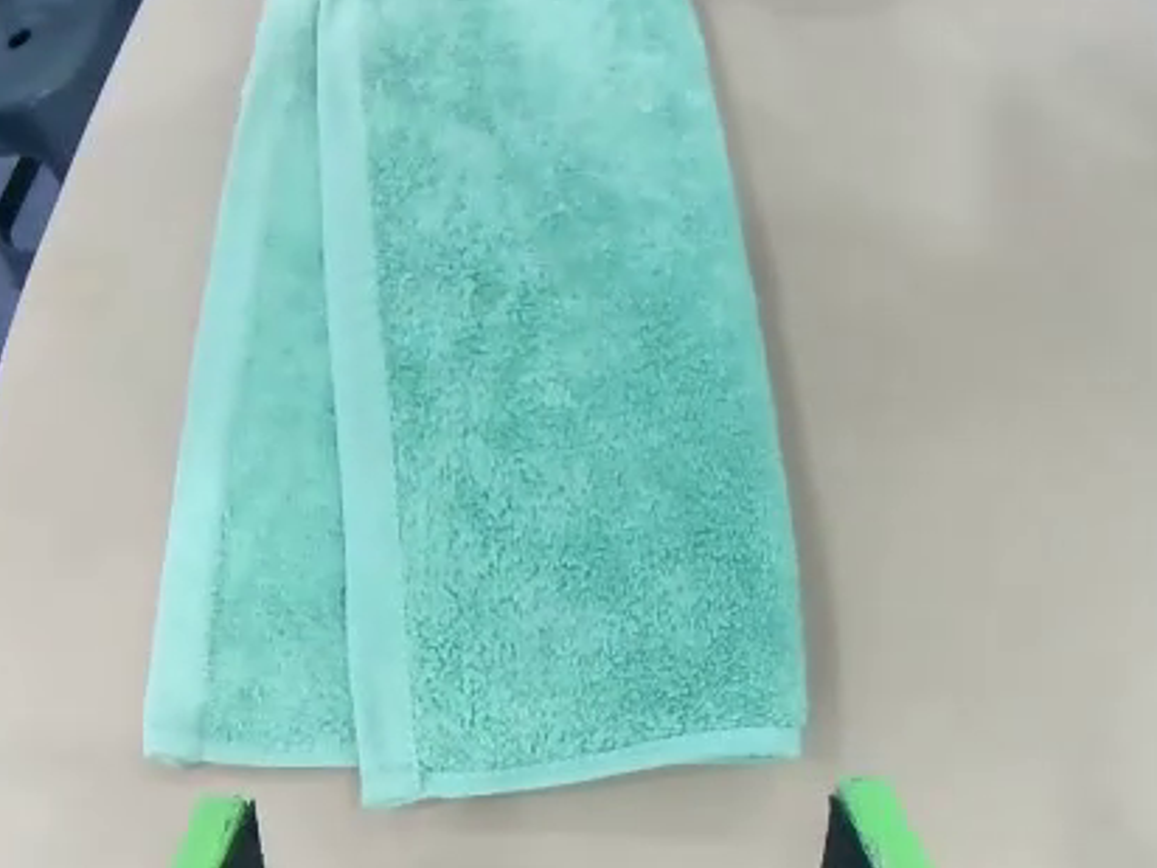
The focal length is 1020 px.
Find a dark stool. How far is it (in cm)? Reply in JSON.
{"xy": [15, 82], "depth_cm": 103.2}
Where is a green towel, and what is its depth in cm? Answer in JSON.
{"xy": [481, 557], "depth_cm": 31.1}
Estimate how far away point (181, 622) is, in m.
0.312
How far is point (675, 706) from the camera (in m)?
0.286
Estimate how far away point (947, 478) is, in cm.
31.1
